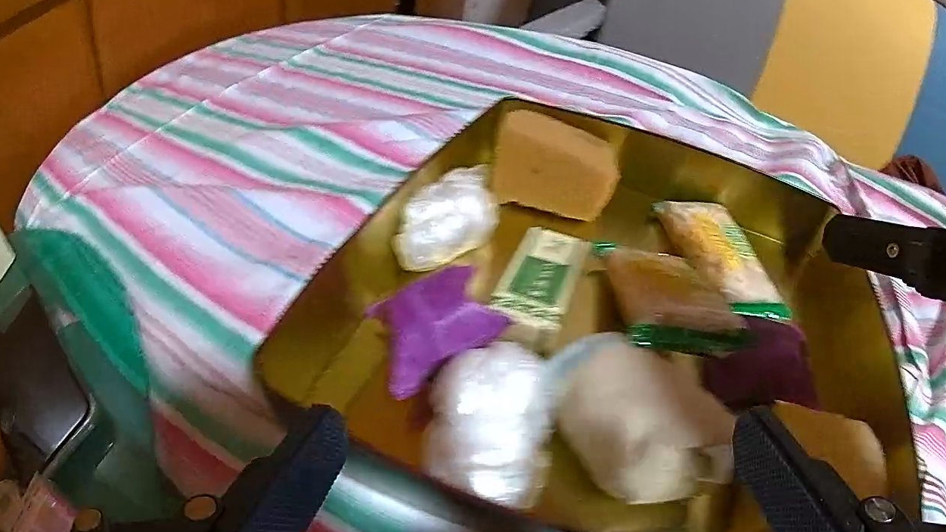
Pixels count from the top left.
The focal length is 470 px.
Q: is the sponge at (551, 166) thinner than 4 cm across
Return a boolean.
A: false
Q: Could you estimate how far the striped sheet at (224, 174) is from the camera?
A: around 28.3 cm
